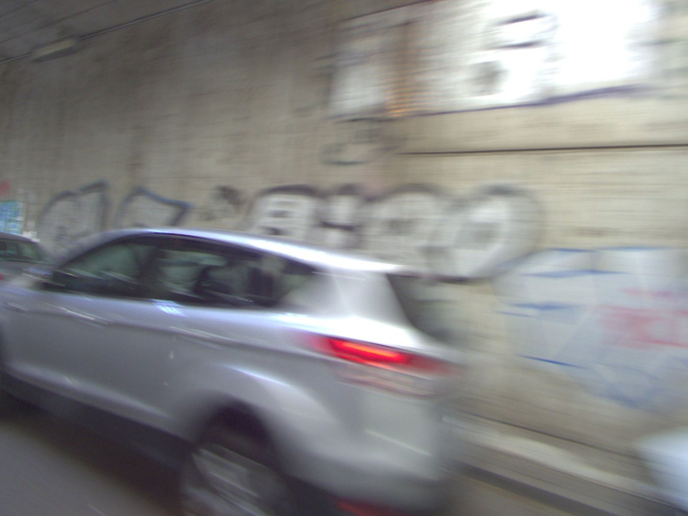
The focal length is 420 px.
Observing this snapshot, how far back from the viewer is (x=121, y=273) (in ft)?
9.07

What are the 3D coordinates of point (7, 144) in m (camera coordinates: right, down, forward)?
(-7.31, -2.38, 8.89)

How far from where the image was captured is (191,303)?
112 inches

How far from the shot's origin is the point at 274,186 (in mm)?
5336

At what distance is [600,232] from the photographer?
3704mm

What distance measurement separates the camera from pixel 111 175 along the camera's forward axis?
700cm

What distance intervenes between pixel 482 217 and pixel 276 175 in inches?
101

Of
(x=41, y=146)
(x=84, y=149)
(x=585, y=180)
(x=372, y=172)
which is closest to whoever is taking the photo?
(x=585, y=180)

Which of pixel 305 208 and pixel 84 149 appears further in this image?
pixel 84 149

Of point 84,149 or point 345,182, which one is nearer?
point 345,182

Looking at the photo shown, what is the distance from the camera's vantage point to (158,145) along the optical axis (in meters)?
6.48

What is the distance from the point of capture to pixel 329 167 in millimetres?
4989

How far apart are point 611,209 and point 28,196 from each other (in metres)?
9.81

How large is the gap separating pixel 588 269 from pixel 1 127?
1142 cm

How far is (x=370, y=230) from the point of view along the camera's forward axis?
4671mm

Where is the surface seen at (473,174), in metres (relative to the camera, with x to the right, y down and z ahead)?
(1.25, -0.78, 4.22)

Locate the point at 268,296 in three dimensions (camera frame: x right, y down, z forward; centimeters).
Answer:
(-65, 31, 357)

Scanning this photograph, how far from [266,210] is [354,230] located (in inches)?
52.1

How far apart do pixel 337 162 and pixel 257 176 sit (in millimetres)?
1187

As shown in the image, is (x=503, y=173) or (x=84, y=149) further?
(x=84, y=149)

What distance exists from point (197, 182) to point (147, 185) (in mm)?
1104

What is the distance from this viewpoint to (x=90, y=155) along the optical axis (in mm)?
7348

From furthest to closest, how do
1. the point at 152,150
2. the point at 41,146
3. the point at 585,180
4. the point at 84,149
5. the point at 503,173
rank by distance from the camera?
the point at 41,146 → the point at 84,149 → the point at 152,150 → the point at 503,173 → the point at 585,180
